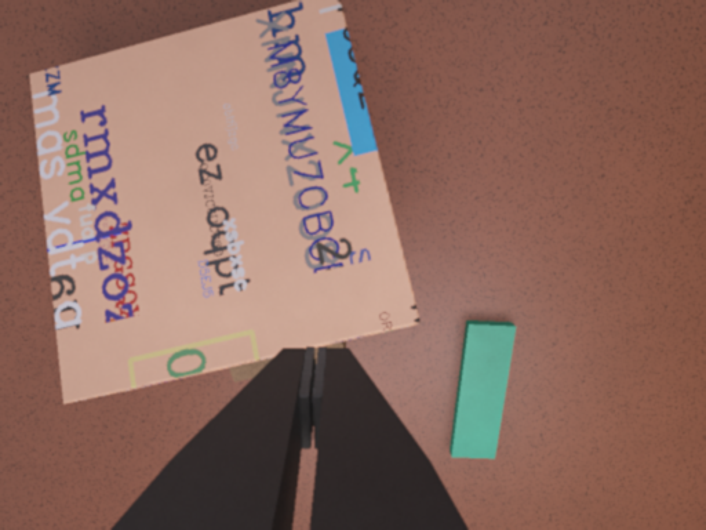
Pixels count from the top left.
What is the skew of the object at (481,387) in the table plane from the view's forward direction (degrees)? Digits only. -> 5
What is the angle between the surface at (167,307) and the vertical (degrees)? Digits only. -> 65
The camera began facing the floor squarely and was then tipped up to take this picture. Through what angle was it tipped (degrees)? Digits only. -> 16
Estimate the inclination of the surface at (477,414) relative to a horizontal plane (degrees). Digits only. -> 0
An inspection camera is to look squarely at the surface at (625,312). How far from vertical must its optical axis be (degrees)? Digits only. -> 0
